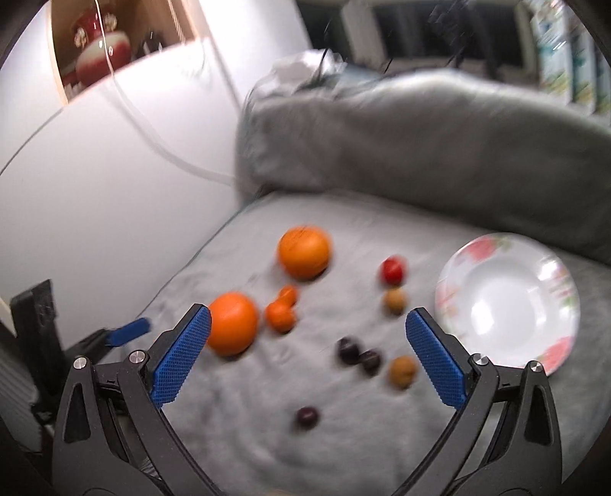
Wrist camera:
What is the distance between the camera and the spot at pixel 152,273? A rough figure will do.
36 cm or so.
What is the distance between the camera and the spot at pixel 437,257? A rough figure will do.
27 cm or so.
What is the distance between the camera and the spot at pixel 390,62? A rough figure will do.
78 cm or so.
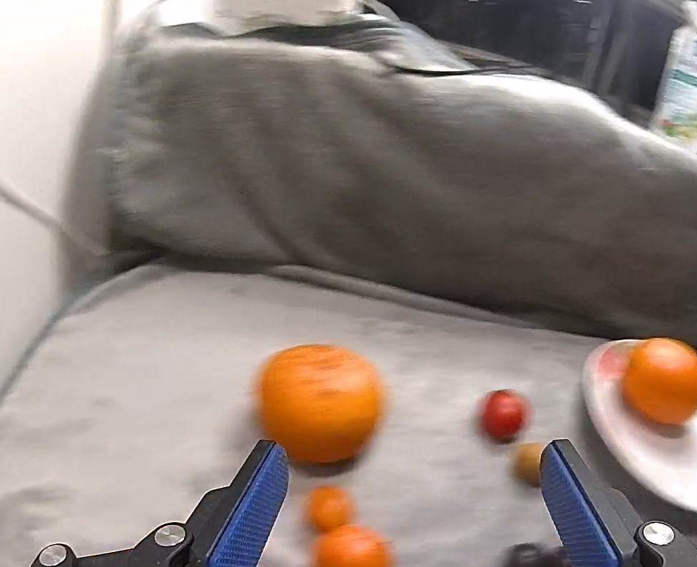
What is the distance between the camera and the spot at pixel 387,147? A rough figure will do.
31 cm or so.
What is the distance between the camera and the spot at pixel 130,118? A rough figure will do.
31 cm or so.
What is the distance between the camera and the spot at pixel 602,28? A rough figure will do.
34 cm or so.
